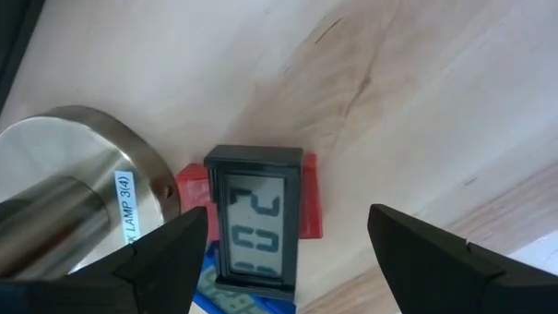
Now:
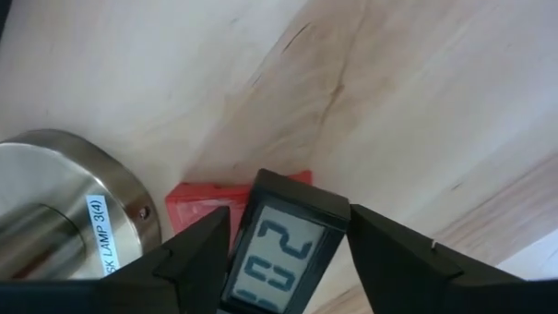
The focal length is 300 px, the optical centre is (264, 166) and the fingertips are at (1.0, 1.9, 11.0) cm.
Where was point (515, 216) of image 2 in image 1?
[524, 213]
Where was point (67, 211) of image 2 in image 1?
[94, 185]
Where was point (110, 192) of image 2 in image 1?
[137, 169]
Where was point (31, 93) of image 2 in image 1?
[64, 70]
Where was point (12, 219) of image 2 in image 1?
[40, 192]
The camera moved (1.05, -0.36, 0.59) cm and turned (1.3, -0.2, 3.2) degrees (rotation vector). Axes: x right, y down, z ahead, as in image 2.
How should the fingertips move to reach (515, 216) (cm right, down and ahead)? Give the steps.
Match in image 1: (524, 213)
Lens distortion: small
Corrected for the turn = (524, 213) rotated by (-1.3, 0.2, -3.2) degrees = (529, 205)
Shift in x = 529 − 515 = 14 px
Pixels from centre = 529 − 264 = 265 px
Depth = (focal length × move right − pixels from centre × move ahead) ÷ shift = (300 × 1.05 − 265 × 0.59) ÷ 14 = (315 − 156.35) ÷ 14 = 158.65 ÷ 14 = 11.3 cm
Right of the camera ≈ 9.6 cm
Down from the camera ≈ 1.9 cm
From the fingertips = (right, down, depth) − fingertips = (9.6, 1.9, 11.3) − (1.0, 1.9, 11.0) = (8.6, 0.0, 0.3) cm
Between the fingers? no
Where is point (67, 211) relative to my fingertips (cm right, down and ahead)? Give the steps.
Match in image 1: (94, 185)
Lens distortion: small
Corrected for the turn = (94, 185) rotated by (-1.3, 0.2, -3.2) degrees = (97, 201)
Shift in x = 97 − 67 = 30 px
Pixels from centre = 97 − 264 = -167 px
Depth = (focal length × move right − pixels from centre × move ahead) ÷ shift = (300 × 1.05 − (-167) × 0.59) ÷ 30 = (315 − (-98.53)) ÷ 30 = 413.53 ÷ 30 = 13.8 cm
Right of the camera = (x − centre x) × depth ÷ focal length = (67 − 264) × 13.8 ÷ 300 = -9.1 cm
Down from the camera = (y − centre y) × depth ÷ focal length = (211 − 166) × 13.8 ÷ 300 = 2.1 cm
From the fingertips = (right, down, depth) − fingertips = (-9.1, 2.1, 13.8) − (1.0, 1.9, 11.0) = (-10.1, 0.2, 2.8) cm
Between the fingers? no
